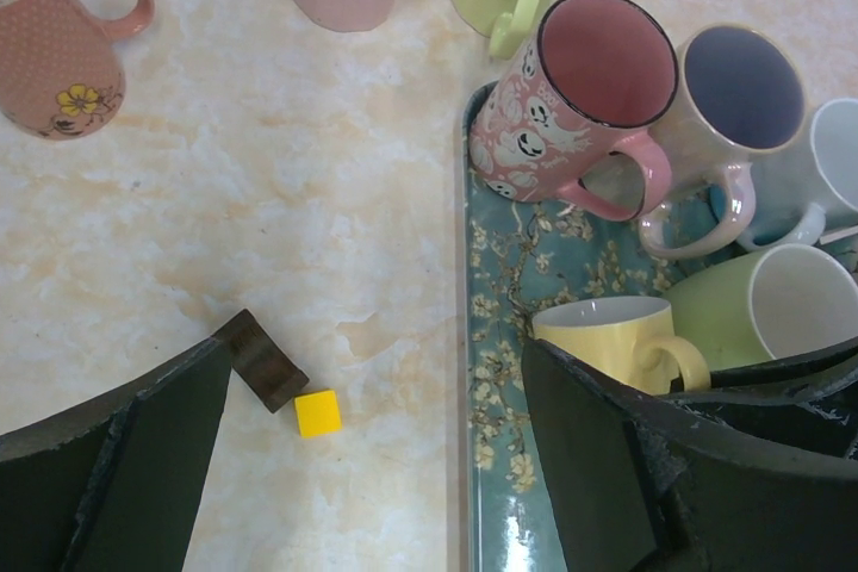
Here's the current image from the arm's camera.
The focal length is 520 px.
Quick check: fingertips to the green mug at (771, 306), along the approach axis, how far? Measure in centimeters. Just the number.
13.1
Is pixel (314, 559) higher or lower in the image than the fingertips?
lower
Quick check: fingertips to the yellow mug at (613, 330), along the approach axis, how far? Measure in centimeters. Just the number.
8.1
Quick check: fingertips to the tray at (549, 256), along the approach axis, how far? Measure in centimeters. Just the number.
18.3
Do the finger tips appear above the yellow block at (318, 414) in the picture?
yes
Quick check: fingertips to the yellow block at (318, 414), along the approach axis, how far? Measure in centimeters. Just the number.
6.1
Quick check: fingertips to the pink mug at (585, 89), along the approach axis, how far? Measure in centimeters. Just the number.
24.5
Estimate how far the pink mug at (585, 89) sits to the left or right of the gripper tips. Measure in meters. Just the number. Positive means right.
0.143
